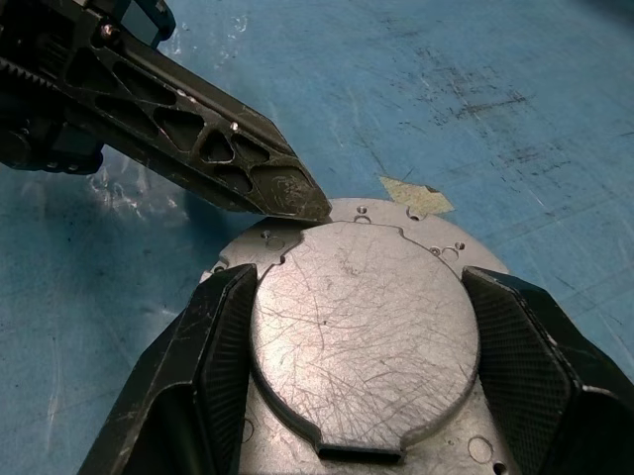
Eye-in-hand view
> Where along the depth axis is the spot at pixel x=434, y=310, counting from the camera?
I'd estimate 9.4 centimeters.
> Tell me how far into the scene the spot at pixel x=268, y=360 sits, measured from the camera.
I'd say 8.5 centimeters.
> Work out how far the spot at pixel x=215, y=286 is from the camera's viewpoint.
It's about 8.5 centimeters away.
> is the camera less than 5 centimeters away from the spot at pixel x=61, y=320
no
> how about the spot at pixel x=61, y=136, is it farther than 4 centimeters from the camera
yes
